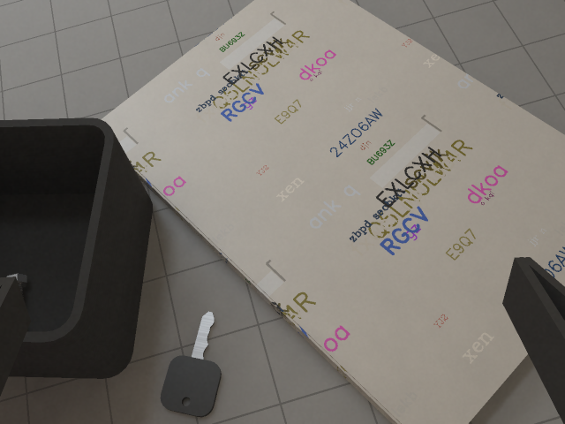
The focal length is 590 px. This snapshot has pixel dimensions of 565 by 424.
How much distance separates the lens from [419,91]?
1.060 feet

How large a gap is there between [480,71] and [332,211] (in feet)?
0.412

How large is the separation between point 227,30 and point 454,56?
0.437 feet

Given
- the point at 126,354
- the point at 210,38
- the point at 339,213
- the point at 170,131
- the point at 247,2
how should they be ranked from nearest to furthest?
the point at 126,354, the point at 339,213, the point at 170,131, the point at 210,38, the point at 247,2

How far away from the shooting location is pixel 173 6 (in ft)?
1.247

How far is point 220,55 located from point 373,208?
0.433 ft

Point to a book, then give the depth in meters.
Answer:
[372,195], 0.296 meters

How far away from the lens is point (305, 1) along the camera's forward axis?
0.359m

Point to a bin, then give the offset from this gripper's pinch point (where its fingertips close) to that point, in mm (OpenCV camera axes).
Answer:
(19,223), offset (-137, -9, 198)

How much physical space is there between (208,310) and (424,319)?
0.100 m

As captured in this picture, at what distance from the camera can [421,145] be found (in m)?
0.307

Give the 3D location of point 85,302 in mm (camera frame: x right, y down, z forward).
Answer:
(-75, 34, 222)

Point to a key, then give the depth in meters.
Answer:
(192, 377), 0.268 meters

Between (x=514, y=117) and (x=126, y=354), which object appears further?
(x=514, y=117)

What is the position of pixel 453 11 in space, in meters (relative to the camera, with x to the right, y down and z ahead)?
(0.102, -0.120, 0.361)

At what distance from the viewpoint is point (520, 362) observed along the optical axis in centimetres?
25.5

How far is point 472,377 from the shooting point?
0.254 metres

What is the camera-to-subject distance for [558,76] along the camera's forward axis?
33.4 centimetres

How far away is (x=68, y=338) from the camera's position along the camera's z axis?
0.718 feet

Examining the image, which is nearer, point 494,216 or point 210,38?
point 494,216
